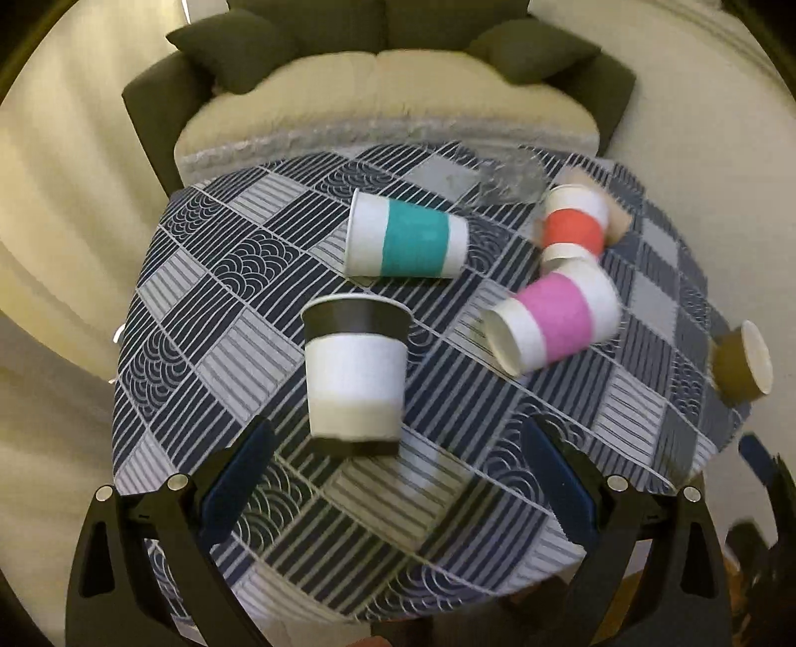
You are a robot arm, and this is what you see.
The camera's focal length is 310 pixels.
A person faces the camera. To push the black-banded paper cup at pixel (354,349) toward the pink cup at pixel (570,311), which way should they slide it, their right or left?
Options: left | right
left
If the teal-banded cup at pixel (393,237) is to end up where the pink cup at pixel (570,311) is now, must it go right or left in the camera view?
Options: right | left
right
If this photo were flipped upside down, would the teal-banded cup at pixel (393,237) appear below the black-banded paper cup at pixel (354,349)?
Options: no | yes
yes
